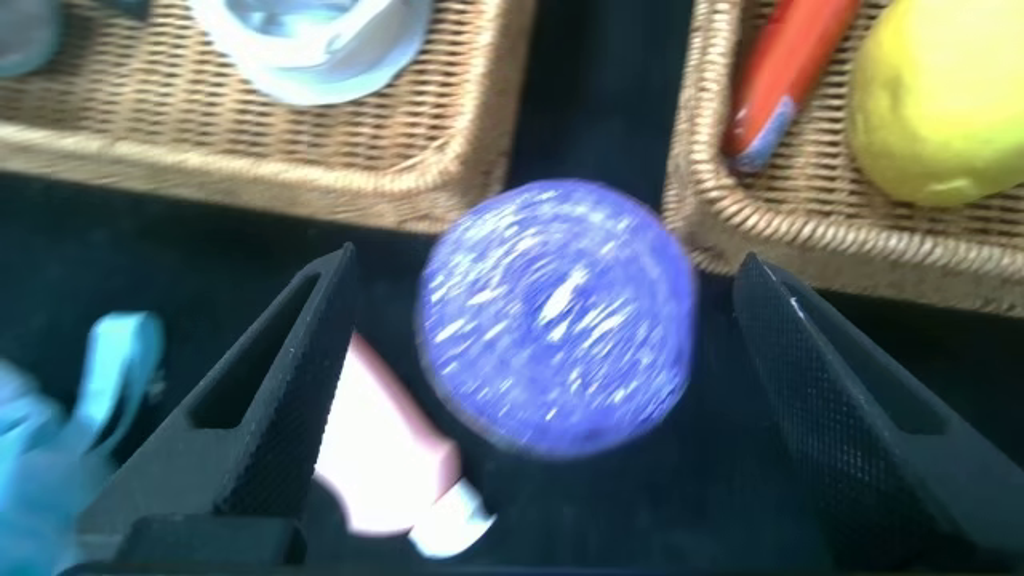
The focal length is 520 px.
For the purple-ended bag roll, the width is 62 millimetres.
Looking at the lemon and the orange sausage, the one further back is the orange sausage.
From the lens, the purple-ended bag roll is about 116 millimetres away.
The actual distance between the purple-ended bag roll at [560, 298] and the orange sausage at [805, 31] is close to 164 millimetres.
